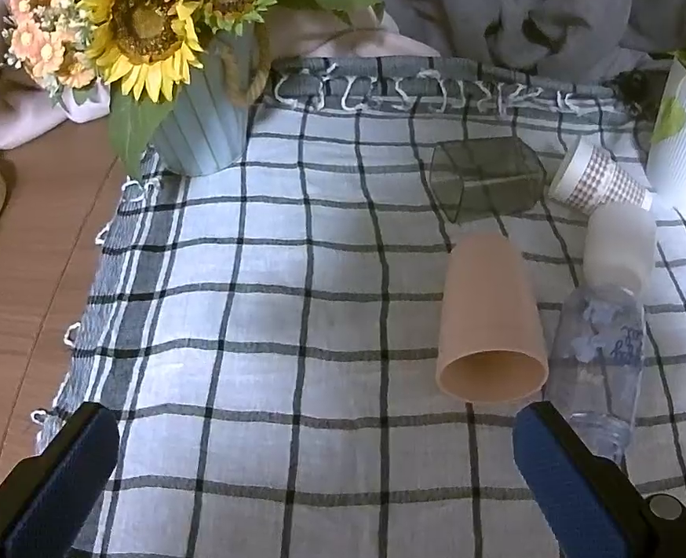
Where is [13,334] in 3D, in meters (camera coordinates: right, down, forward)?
(-0.292, 0.051, 0.356)

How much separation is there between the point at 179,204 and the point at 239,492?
28.2cm

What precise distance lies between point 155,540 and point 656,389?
387mm

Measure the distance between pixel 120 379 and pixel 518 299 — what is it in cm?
29.0

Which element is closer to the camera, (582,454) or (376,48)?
(582,454)

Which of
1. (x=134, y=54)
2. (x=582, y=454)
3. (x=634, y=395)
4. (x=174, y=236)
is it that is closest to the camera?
(x=582, y=454)

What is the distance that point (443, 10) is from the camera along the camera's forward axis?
0.491 metres

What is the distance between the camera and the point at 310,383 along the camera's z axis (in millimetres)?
335

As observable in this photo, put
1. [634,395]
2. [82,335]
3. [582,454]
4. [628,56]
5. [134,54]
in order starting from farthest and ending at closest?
[628,56] > [82,335] > [134,54] > [634,395] > [582,454]

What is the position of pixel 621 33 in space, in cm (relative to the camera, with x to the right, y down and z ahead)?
(33.1, -28.3, 44.4)

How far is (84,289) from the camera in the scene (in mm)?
386

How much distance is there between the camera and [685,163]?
41.6cm

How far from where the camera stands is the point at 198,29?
28.1 cm

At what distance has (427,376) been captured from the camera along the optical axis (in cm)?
33.9

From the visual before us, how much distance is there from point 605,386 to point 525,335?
2.44 inches

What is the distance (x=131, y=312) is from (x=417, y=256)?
24.3cm

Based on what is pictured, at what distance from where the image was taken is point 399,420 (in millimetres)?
319

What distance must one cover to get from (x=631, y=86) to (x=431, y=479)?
1.788ft

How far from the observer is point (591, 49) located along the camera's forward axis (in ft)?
1.530

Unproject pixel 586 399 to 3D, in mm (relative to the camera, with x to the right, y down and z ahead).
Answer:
(150, 74, 262)

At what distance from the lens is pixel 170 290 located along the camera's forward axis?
38.3 centimetres

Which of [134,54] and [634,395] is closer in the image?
[634,395]

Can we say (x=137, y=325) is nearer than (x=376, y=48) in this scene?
Yes
